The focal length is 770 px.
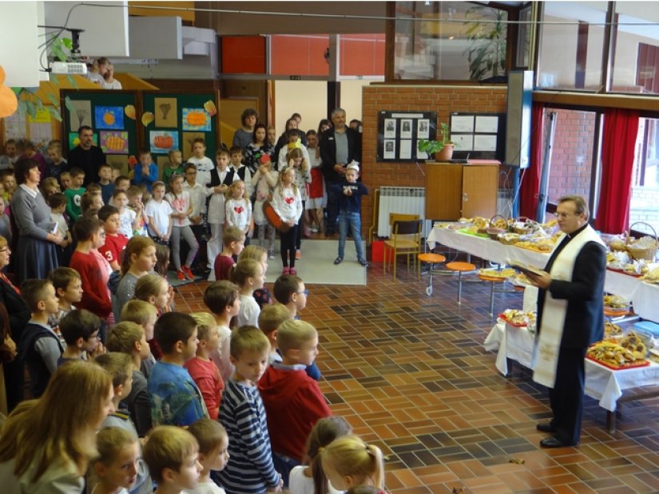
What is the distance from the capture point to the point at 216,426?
9.94ft

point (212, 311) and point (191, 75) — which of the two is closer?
point (212, 311)

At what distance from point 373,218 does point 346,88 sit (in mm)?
5561

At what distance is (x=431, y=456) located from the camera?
5.35m

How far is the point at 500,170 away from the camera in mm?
11766

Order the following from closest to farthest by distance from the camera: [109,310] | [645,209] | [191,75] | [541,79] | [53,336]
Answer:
[53,336]
[109,310]
[645,209]
[541,79]
[191,75]

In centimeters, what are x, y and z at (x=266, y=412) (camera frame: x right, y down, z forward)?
(-30, 79, 367)

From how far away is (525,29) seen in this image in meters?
11.5

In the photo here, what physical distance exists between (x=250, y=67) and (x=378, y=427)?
1140 cm

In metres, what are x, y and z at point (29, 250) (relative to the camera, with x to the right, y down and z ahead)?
(-2.67, 0.04, 6.89)

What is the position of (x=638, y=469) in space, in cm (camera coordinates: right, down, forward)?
(208, 150, 520)

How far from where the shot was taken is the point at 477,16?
11641 mm

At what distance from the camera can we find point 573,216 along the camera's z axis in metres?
5.32

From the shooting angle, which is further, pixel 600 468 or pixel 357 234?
pixel 357 234

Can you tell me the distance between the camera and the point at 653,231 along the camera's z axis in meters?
9.09

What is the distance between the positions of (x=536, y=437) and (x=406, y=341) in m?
2.23

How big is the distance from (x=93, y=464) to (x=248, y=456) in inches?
34.0

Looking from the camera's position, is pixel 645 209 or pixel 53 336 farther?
pixel 645 209

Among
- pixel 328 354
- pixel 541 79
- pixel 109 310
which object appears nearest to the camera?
pixel 109 310

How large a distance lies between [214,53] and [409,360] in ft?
33.8

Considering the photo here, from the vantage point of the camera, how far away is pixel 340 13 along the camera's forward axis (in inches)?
583

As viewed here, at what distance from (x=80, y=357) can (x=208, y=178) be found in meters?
6.02

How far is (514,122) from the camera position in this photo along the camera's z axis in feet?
36.5
